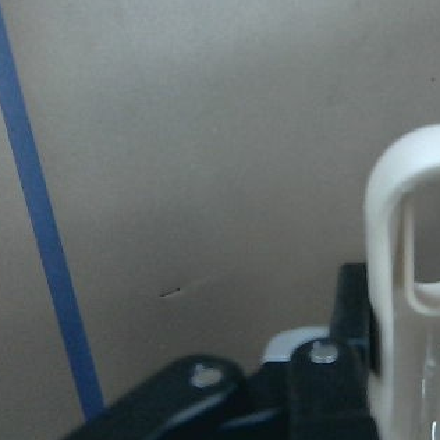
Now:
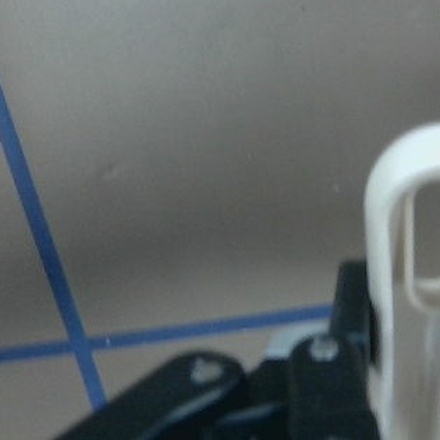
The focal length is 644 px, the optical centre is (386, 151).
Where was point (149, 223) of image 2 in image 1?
[223, 352]
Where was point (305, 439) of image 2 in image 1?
on the gripper
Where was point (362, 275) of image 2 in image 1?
on the gripper
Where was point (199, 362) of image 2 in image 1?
on the gripper
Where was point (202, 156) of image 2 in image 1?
[296, 265]
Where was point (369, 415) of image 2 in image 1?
on the gripper
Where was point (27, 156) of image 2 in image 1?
[71, 266]
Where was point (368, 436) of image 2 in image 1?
on the gripper
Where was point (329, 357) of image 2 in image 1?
on the gripper
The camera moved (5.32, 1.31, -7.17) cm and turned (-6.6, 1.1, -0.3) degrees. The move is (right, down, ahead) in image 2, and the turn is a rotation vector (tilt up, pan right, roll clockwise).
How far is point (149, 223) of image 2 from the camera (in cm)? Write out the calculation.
Same point in image 1: (223, 352)
Lens distortion: small
With the camera's turn undone = (223, 352) rotated by (6.6, -1.1, 0.3) degrees = (214, 273)
Shift in x = 214 - 149 = 65 px
Pixels from centre = 214 - 386 = -172 px
Depth = (focal length × move right - pixels from centre × move ahead) / shift = (644 × 5.32 - (-172) × (-7.17)) / 65 = (3426.08 - 1233.24) / 65 = 2192.84 / 65 = 33.7 cm
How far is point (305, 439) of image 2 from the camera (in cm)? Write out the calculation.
Same point in image 1: it moves with the camera, so can't triangulate
Depth by eye ≈ 8.4 cm
